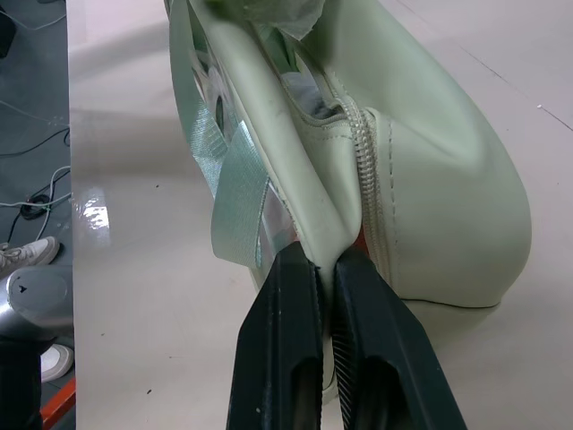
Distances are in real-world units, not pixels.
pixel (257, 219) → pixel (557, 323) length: 17.7 centimetres
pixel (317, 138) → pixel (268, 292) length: 4.6 centimetres
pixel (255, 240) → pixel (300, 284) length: 5.1 centimetres
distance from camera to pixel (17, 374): 35.4 centimetres
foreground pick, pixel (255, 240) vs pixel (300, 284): pixel (300, 284)
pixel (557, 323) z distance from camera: 18.3 centimetres
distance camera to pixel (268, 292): 7.1 centimetres
